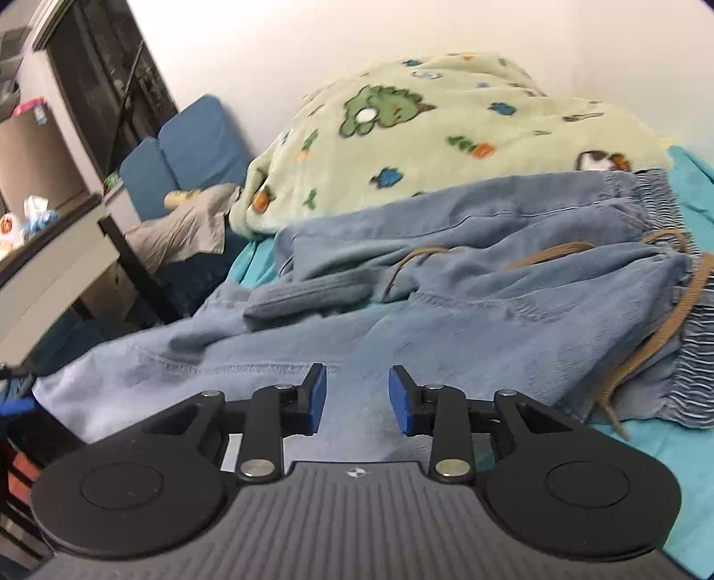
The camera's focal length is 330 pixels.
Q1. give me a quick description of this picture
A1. An open black gripper with blue-lined fingertips faces a rumpled blue-grey garment with a striped waistband and tan drawstring on a turquoise sheet, with a pale printed blanket behind it and a table edge and blue cushions off to the left.

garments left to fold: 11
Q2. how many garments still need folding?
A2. 11 garments

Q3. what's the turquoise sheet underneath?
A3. It's under the blue-grey garment with the tan drawstring and the pale printed blanket.

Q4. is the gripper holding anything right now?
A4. No, the jaws are open with nothing gripped between them.

Q5. please estimate depth for the green dinosaur-print fleece blanket seen at (446, 134)
Report lengths in m.
A5. 0.504 m.

Q6. Is it the case that the spot at (439, 176) is closer to the camera than the spot at (193, 225)? (Y/N)
A6. Y.

